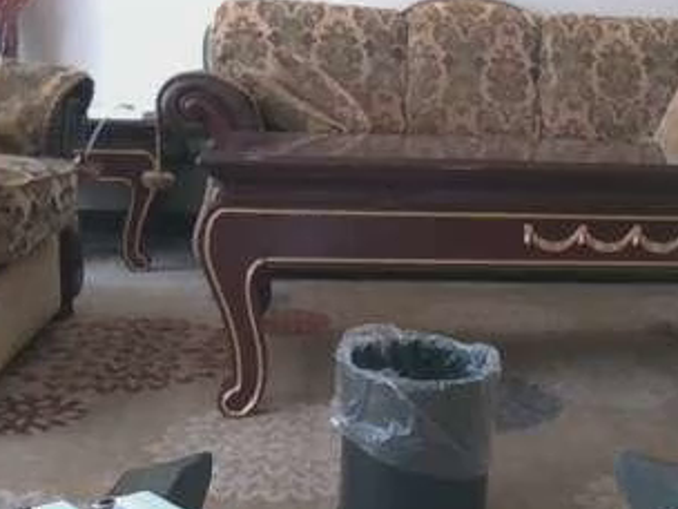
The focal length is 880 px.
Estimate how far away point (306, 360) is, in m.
2.091
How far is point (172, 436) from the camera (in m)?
1.617
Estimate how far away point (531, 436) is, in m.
1.687
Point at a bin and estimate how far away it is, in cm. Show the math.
Location: (413, 431)
Edges: (338, 431), (491, 440)
Size in pixels = √((491 − 338)² + (440 − 431)²) = 153 px
Physical size ≈ 21.4 cm
Depth = focal length × physical size / size in pixels = 880 × 21.4 / 153 = 123.1 cm
